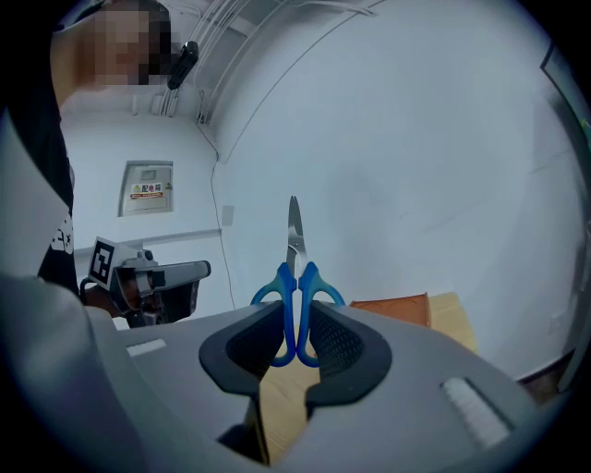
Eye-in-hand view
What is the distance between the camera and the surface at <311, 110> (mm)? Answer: 561 millimeters
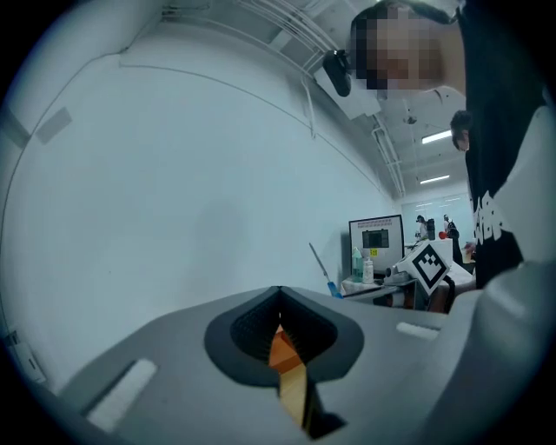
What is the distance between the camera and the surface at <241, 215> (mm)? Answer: 611 millimeters
